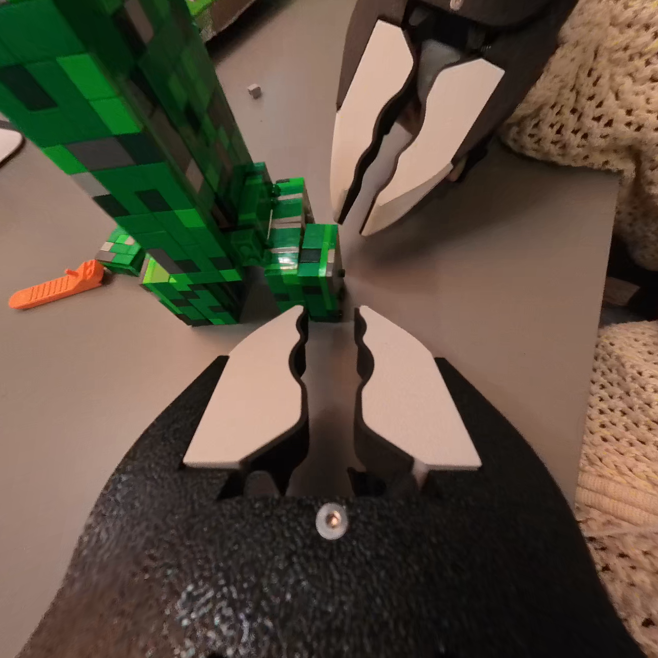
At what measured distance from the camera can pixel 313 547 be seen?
4.6 cm

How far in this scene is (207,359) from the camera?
169 mm

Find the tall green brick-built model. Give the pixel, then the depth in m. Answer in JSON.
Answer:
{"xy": [117, 142], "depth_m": 0.076}

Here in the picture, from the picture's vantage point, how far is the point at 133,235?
106 mm

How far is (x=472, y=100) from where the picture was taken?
130mm

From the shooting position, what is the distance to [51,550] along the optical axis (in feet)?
0.445

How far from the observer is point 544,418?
0.132 metres

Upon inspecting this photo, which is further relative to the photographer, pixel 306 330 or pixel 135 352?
pixel 135 352

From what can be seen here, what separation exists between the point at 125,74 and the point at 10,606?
223 millimetres

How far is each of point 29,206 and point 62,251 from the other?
8.6cm

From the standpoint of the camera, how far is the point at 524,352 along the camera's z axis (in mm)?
147

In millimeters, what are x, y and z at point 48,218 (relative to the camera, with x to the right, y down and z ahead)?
(-252, -99, 248)

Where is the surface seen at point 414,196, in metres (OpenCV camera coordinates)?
(0.046, -0.071, 0.147)

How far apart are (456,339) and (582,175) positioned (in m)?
0.156

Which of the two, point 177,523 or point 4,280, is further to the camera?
point 4,280

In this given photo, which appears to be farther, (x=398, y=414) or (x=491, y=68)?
(x=491, y=68)

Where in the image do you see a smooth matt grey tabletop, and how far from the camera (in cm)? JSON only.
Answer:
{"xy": [463, 302], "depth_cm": 16.3}

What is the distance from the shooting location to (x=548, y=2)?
113 mm
